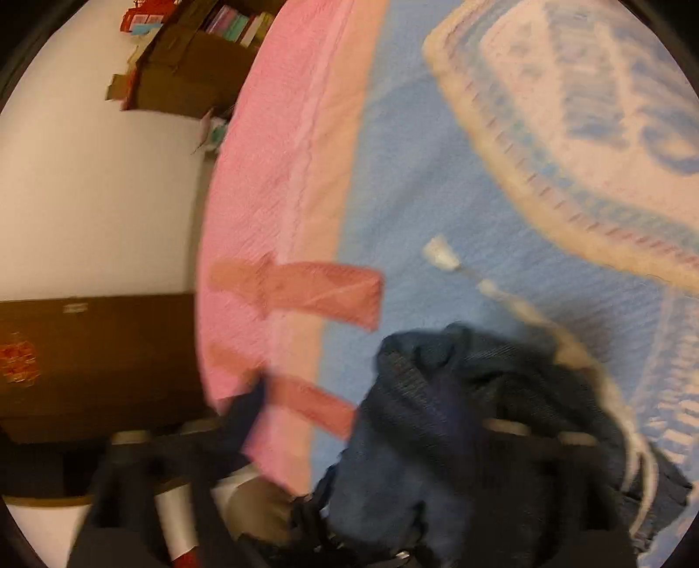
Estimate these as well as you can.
Give me the depth of the spot at (388, 192). [cm]
Answer: 17.9 cm.
Roughly how far is the spot at (138, 268) from the spot at (216, 247) in the actual scene (cm)?
Answer: 158.5 cm.
I want to know how far the spot at (557, 373) is from the camera. [cm]
Answer: 11.1 cm.
Please tell me the depth of the spot at (138, 268) as seen from the camera. [cm]
Answer: 133.6 cm.
